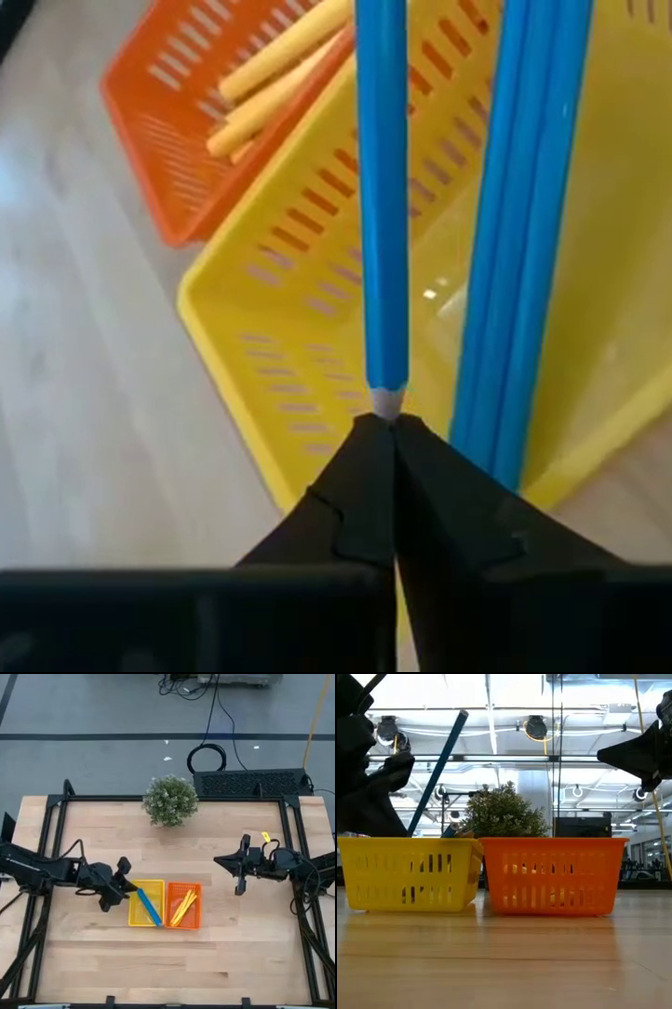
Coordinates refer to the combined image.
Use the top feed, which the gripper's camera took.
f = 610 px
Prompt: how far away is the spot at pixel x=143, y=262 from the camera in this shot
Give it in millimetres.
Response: 300mm

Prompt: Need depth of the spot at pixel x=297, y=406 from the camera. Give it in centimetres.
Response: 16.3cm

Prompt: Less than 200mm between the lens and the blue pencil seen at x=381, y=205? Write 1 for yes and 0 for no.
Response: 1

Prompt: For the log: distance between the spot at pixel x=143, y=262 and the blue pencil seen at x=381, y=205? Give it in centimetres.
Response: 22.8cm

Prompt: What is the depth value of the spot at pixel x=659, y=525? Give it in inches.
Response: 5.5in

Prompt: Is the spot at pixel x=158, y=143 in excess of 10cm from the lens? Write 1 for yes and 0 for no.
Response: 1

